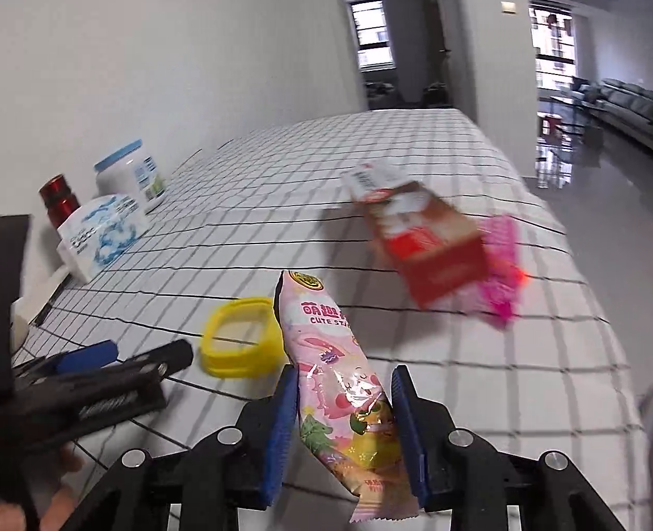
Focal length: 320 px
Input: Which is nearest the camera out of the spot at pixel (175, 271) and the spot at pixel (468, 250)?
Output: That would be the spot at pixel (468, 250).
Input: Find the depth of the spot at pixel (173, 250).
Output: I'd estimate 42.1 cm.
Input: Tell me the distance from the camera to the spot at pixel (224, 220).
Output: About 44.9 cm.
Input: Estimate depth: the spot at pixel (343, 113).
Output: The depth is 206.1 cm.
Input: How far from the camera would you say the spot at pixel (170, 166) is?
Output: It's roughly 88.2 cm from the lens.
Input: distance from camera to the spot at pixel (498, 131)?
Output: It's 182.4 cm away.
